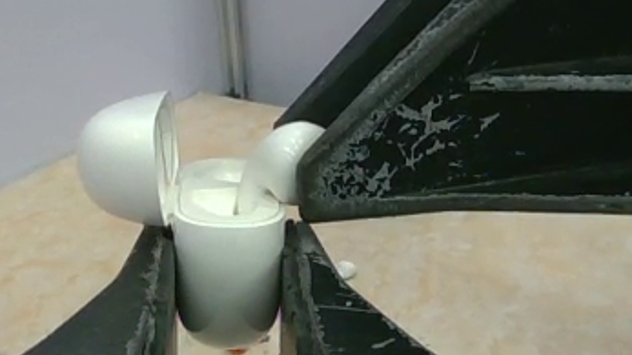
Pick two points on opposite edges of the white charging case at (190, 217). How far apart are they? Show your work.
Actual size ≈ 3.6 cm
Opposite edges: (89, 192), (283, 240)
Apparent size = √((283 - 89)² + (240 - 192)²) = 200 px
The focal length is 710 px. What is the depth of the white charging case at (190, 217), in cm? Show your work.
Depth = focal length × actual size / apparent size = 710 × 3.6 / 200 = 12.8 cm
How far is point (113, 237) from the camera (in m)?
0.65
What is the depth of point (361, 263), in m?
0.58
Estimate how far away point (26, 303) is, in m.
0.56
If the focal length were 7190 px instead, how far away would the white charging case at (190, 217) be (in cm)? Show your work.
Depth = focal length × actual size / apparent size = 7190 × 3.6 / 200 = 129.4 cm
